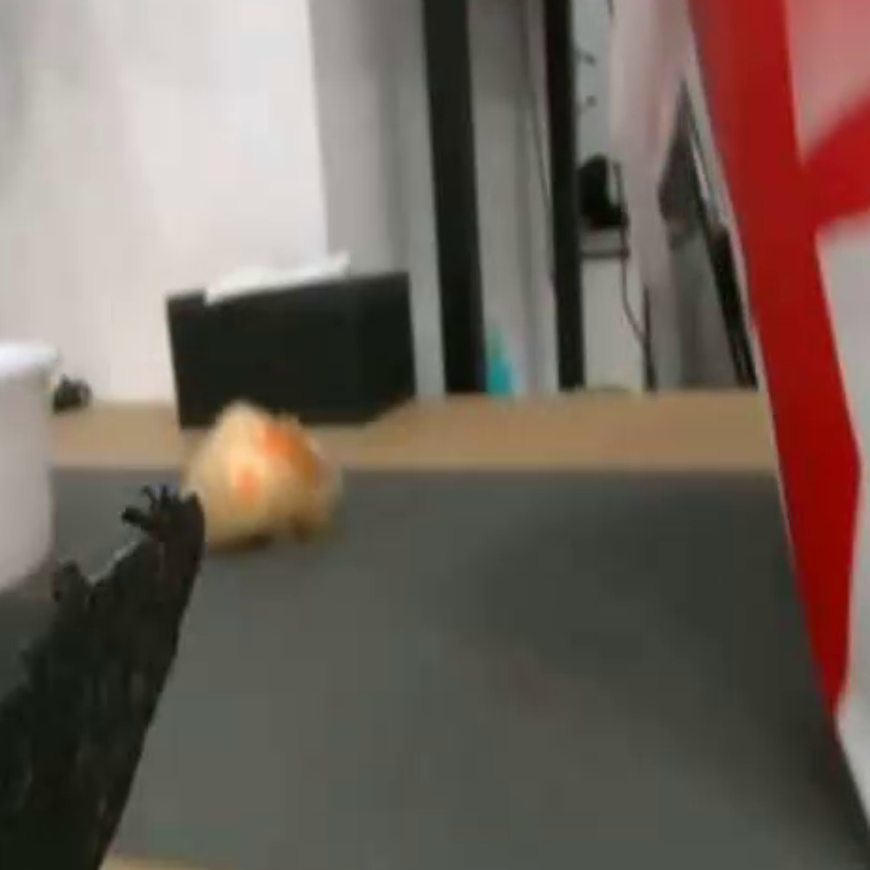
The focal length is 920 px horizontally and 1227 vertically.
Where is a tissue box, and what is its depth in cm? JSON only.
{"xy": [317, 351], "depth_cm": 82.6}
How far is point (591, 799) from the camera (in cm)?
30.8
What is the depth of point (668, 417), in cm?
75.1
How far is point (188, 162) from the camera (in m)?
0.97
